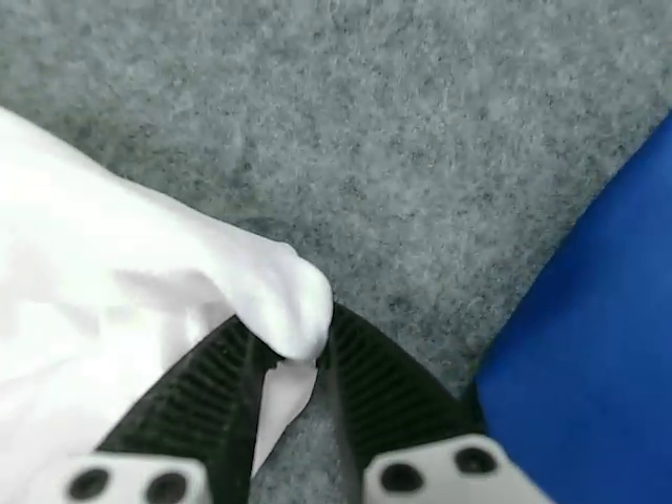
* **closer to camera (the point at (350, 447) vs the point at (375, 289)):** The point at (350, 447).
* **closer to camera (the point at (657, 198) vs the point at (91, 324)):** The point at (91, 324).
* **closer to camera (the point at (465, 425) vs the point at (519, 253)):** The point at (465, 425).
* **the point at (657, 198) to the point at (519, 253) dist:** 41 mm.
